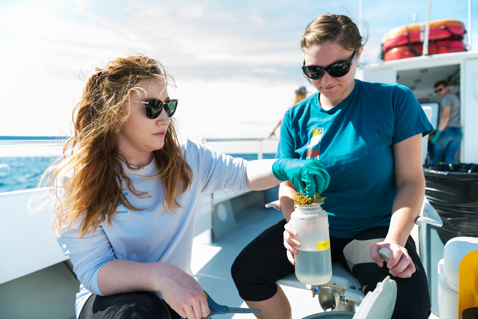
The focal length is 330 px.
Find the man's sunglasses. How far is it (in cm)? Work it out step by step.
Pixel: (330, 69)
Edges: (304, 73), (351, 65)
Size in pixels = sqrt((351 - 304)**2 + (73 - 65)**2) = 48 px
Physical size ~ 13.7 cm
Distance = focal length * physical size / size in pixels = 330 * 13.7 / 48 = 94.2 cm
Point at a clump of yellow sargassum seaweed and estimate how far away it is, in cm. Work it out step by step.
Pixel: (306, 199)
Edges: (290, 197), (326, 197)
Size in pixels = 326 - 290 = 36 px
Physical size ~ 8.4 cm
Distance = focal length * physical size / size in pixels = 330 * 8.4 / 36 = 77.0 cm
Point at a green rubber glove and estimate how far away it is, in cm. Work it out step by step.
Pixel: (302, 174)
Edges: (272, 164), (328, 183)
Size in pixels = sqrt((328 - 272)**2 + (183 - 164)**2) = 59 px
Physical size ~ 15.3 cm
Distance = focal length * physical size / size in pixels = 330 * 15.3 / 59 = 85.6 cm
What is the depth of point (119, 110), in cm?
83.2
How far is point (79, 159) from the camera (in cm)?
82.0
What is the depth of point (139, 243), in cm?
87.3
